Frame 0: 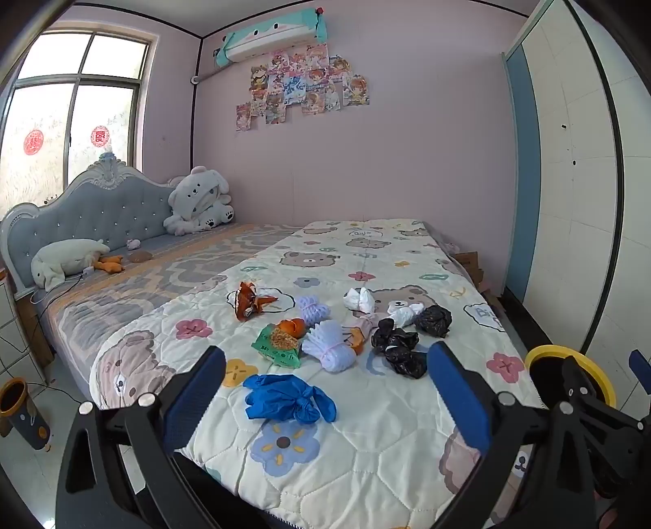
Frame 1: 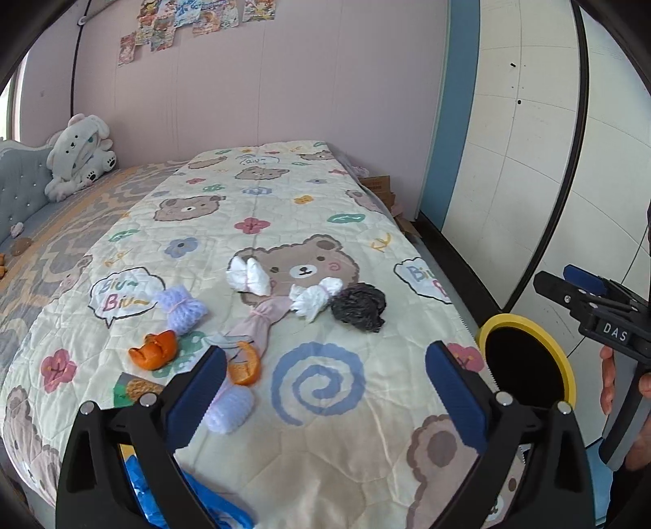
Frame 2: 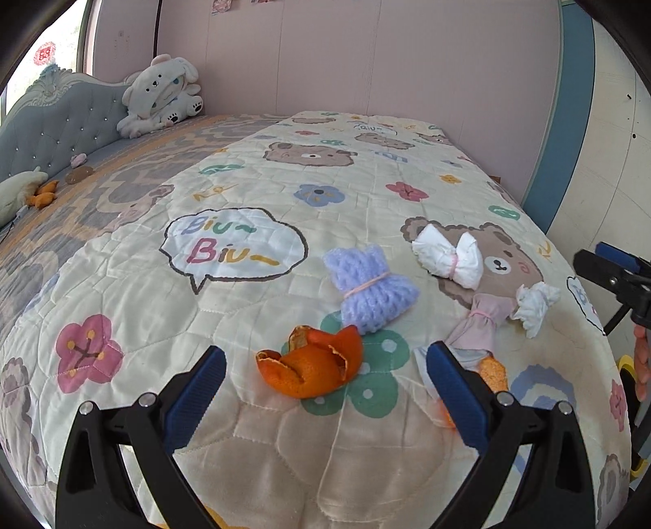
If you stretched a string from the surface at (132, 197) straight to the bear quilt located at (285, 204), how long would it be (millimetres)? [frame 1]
The distance is about 782 millimeters.
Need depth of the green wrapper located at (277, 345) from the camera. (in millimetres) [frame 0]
381 millimeters or so.
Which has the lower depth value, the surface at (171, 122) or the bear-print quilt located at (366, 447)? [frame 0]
The bear-print quilt located at (366, 447) sits closer.
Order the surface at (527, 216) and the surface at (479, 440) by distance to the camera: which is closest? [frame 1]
The surface at (479, 440), by the look of it.
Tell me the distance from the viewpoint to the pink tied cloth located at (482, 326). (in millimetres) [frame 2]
Approximately 175 millimeters.
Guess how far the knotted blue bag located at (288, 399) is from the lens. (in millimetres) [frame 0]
Somewhere near 257 millimeters.
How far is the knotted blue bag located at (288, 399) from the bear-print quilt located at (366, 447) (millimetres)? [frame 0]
Looks like 103 millimeters.
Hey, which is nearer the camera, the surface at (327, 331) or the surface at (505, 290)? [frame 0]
The surface at (327, 331) is closest.
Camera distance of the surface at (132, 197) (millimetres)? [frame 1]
832 millimeters or so.
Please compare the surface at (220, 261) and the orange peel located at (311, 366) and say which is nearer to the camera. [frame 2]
The orange peel located at (311, 366) is closest.
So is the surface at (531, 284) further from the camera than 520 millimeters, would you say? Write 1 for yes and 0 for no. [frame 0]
1
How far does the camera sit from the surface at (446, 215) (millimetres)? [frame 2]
Its depth is about 370 millimeters.
